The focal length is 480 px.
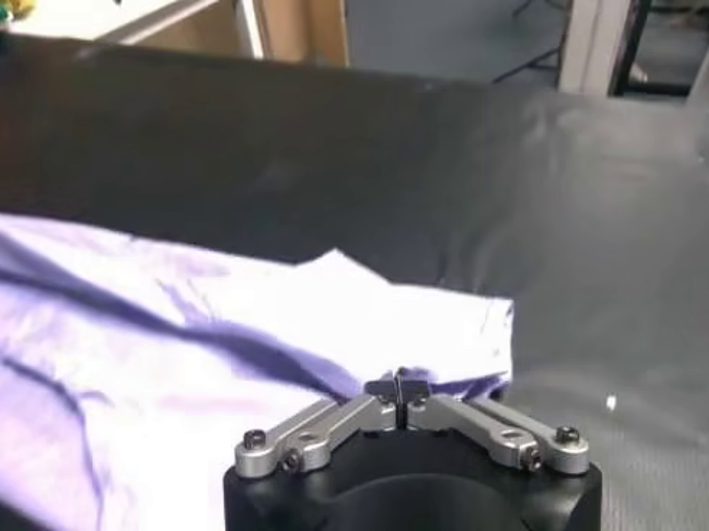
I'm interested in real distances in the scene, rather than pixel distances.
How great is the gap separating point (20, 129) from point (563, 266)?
2.053 ft

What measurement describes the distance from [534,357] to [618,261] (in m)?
0.112

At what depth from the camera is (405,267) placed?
35.4 cm

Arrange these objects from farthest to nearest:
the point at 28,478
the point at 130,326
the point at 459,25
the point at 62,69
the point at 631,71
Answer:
the point at 459,25, the point at 631,71, the point at 62,69, the point at 130,326, the point at 28,478

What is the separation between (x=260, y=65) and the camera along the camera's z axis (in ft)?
2.121

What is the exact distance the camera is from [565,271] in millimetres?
335

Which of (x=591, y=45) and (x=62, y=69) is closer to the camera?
(x=62, y=69)

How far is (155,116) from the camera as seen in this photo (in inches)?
22.51

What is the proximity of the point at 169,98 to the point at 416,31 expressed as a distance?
9.151 feet

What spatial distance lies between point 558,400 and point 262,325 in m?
0.179

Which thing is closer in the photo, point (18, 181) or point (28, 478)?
point (28, 478)

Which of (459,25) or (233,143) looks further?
(459,25)

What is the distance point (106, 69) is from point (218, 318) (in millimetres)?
566

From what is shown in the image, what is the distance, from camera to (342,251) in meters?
0.373

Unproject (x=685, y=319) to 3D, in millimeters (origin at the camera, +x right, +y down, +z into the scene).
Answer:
(214, 35, 296)

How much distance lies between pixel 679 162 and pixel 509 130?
155 millimetres

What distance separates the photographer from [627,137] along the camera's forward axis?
44.6 centimetres

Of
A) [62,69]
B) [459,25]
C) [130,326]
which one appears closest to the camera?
[130,326]

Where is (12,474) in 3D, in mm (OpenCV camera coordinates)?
(-183, 111, 256)

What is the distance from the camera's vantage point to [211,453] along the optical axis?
25.7 cm

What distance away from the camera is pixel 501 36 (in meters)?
2.808

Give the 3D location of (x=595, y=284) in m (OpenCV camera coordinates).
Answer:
(0.169, 0.014, 0.324)

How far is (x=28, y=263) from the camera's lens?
14.13 inches
